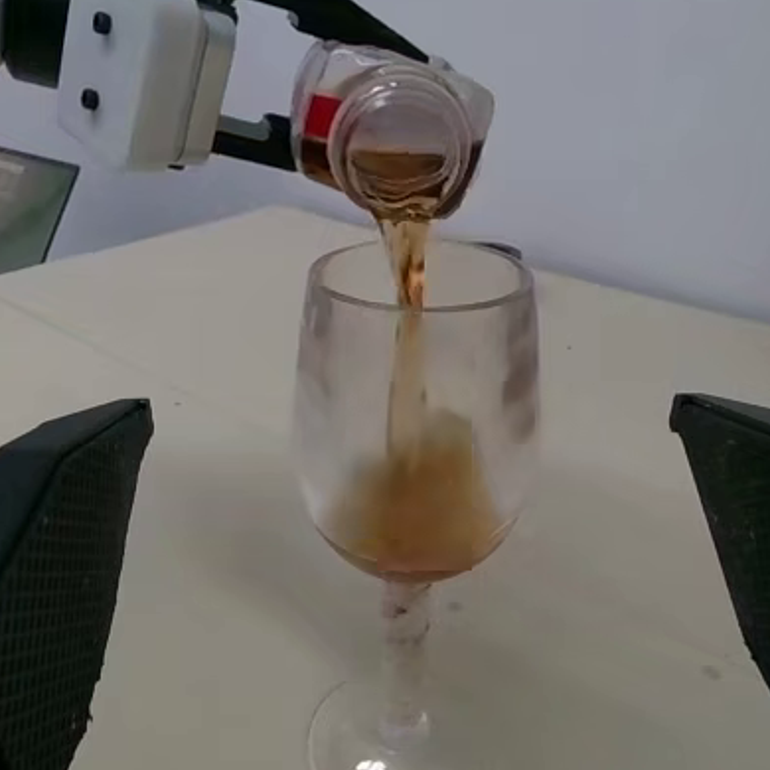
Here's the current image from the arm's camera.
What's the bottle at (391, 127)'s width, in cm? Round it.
5 centimeters
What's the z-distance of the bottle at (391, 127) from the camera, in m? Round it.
0.20 meters
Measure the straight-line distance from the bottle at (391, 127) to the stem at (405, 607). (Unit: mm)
142 millimeters
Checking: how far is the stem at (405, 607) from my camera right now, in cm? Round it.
24 centimeters
